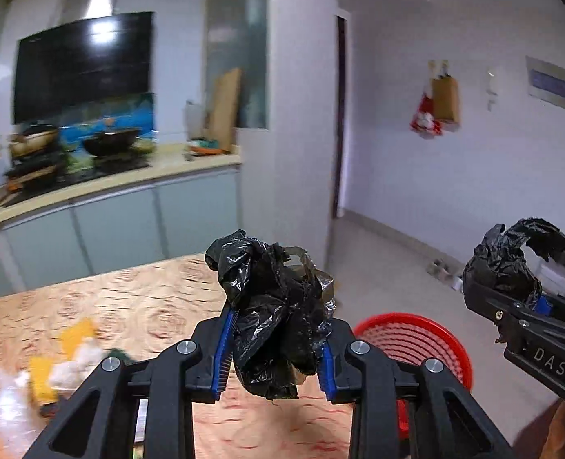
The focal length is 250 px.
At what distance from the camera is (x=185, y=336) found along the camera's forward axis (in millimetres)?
308

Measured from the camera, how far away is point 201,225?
109.3 cm

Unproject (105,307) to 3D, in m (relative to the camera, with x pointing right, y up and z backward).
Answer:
(-0.302, -0.130, -0.337)

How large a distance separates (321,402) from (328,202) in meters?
0.962

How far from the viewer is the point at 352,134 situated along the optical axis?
220.4 centimetres

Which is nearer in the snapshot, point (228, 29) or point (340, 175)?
point (228, 29)

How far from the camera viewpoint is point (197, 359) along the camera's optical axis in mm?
69

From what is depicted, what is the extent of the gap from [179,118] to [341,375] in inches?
62.68

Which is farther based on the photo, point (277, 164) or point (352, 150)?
point (352, 150)

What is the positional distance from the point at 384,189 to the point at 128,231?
1972 mm

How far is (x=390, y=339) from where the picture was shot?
1.217 feet

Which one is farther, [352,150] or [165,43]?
[352,150]

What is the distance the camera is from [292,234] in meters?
1.069

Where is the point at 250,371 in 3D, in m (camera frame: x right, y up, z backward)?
(-0.012, -0.055, -0.087)

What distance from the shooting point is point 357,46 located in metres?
1.799

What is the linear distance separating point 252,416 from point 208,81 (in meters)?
1.545

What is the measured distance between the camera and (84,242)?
0.786 metres

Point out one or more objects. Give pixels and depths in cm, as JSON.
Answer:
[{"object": "crumpled black bag", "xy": [270, 315], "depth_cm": 9.2}, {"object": "table", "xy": [140, 290], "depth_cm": 38.9}]
